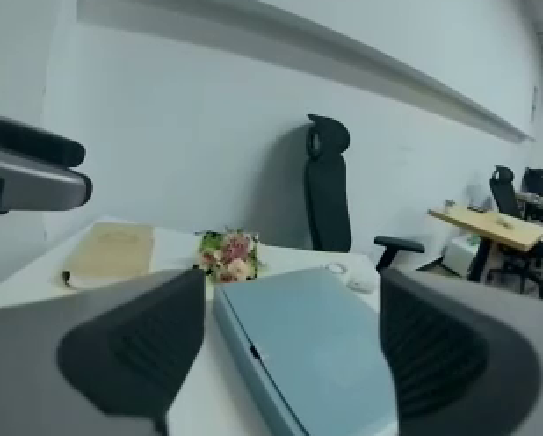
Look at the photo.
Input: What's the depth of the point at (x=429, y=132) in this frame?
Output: Approximately 5.2 ft
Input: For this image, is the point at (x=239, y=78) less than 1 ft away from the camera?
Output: No
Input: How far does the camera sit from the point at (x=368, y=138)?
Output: Approximately 4.2 ft
